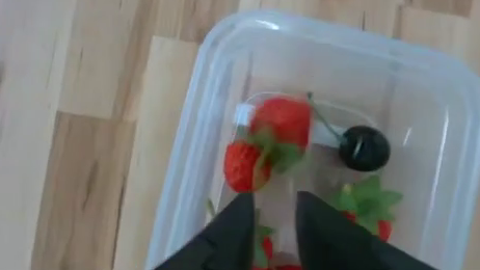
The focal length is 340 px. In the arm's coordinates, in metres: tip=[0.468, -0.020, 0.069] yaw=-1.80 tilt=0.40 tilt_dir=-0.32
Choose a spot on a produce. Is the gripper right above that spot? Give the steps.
Produce: pixel (277, 131)
Going straight down, the gripper lands at: (263, 192)
Gap right in the image ≈ 0.005 m
Gap up in the image ≈ 0.031 m
Image right, in the arm's axes = (cos(yaw), sin(yaw)) = (cos(-1.80), sin(-1.80)) = (-0.227, -0.974)
Image up, in the arm's axes = (-sin(yaw), cos(yaw)) = (0.974, -0.227)
Move = gap right × image right + gap up × image up = 0.005 × (-0.227, -0.974) + 0.031 × (0.974, -0.227) = (0.029, -0.012) m
Target = tip + move = (0.468, -0.020) + (0.029, -0.012) = (0.497, -0.032) m
Length of the move = √(0.029² + (-0.012)²) = 0.031 m
Lined up (within 0.02 m)? 0.031 ≥ 0.02, so no
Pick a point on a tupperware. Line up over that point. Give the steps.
Tupperware: pixel (362, 41)
Going straight down, the gripper lands at: (263, 192)
Gap right in the image ≈ 0.037 m
Gap up in the image ≈ 0.066 m
Image right, in the arm's axes = (cos(yaw), sin(yaw)) = (cos(-1.80), sin(-1.80)) = (-0.227, -0.974)
Image up, in the arm's axes = (-sin(yaw), cos(yaw)) = (0.974, -0.227)
Move = gap right × image right + gap up × image up = 0.037 × (-0.227, -0.974) + 0.066 × (0.974, -0.227) = (0.056, -0.051) m
Target = tip + move = (0.468, -0.020) + (0.056, -0.051) = (0.524, -0.071) m
Length of the move = √(0.056² + (-0.051)²) = 0.076 m
Lined up before moving (within 0.02 m)? 0.076 ≥ 0.02, so no
